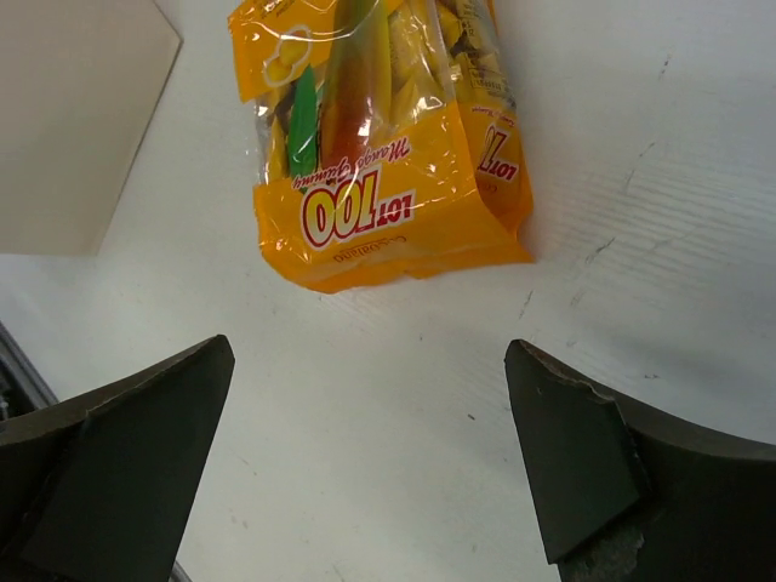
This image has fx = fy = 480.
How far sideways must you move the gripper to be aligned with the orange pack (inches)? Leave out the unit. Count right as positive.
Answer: 0.3
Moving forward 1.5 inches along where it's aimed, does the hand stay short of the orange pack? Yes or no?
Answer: yes
